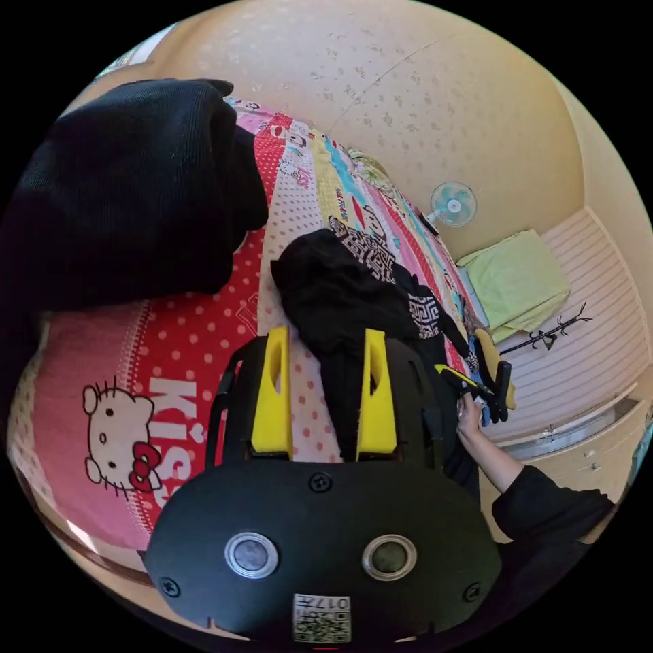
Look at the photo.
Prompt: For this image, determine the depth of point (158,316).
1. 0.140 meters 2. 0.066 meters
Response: 1.

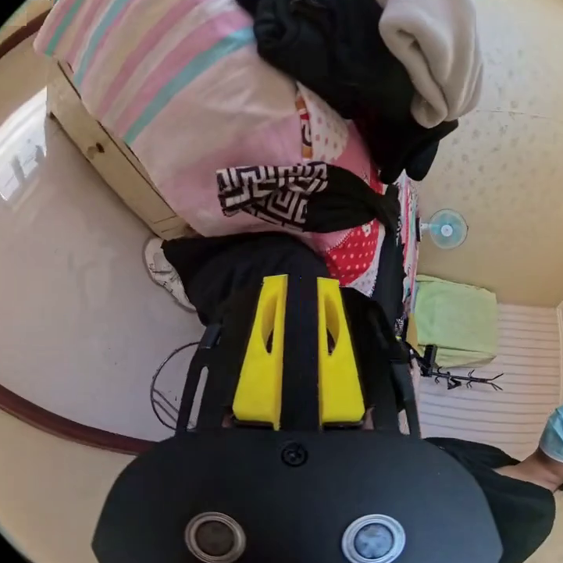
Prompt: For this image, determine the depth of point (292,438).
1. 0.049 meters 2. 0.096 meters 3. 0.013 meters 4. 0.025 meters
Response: 1.

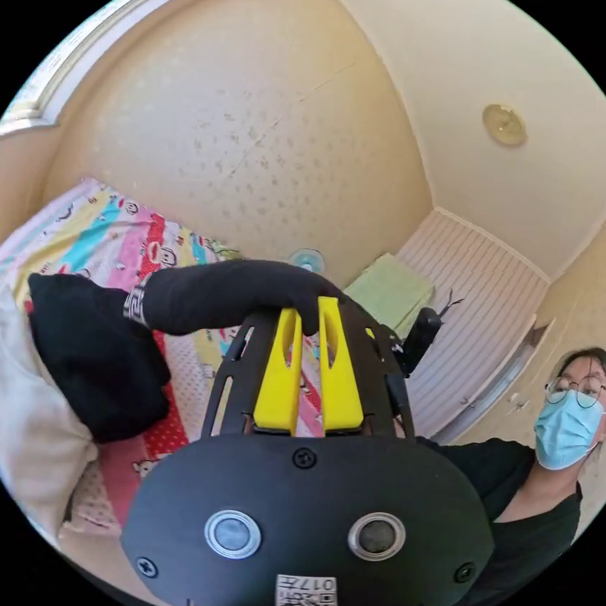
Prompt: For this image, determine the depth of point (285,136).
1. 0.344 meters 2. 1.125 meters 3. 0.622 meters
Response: 2.

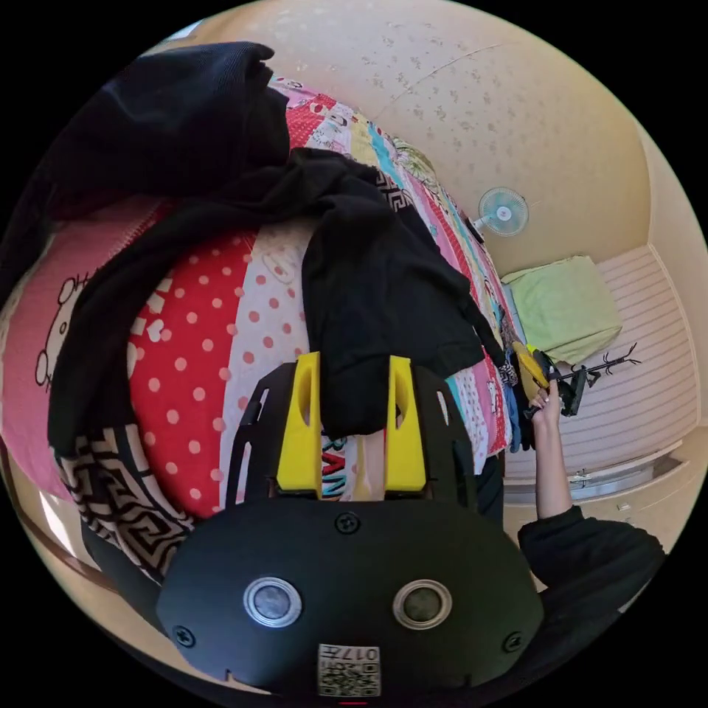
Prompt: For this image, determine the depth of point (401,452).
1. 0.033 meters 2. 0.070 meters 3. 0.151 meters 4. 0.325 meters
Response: 2.

